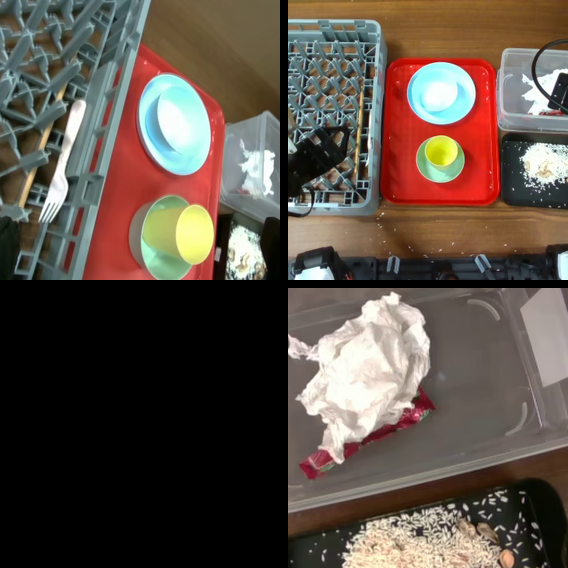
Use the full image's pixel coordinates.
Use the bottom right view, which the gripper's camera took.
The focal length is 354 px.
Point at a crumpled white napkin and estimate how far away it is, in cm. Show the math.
Location: (365, 366)
Edge pixels: (302, 404), (429, 350)
Apparent size = √((429 − 302)² + (404 − 350)²) = 138 px
True size ≈ 13.2 cm
Depth = focal length × true size / apparent size = 354 × 13.2 / 138 = 33.9 cm
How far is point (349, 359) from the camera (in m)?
0.313
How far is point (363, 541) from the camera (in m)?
0.321
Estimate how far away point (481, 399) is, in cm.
35.5
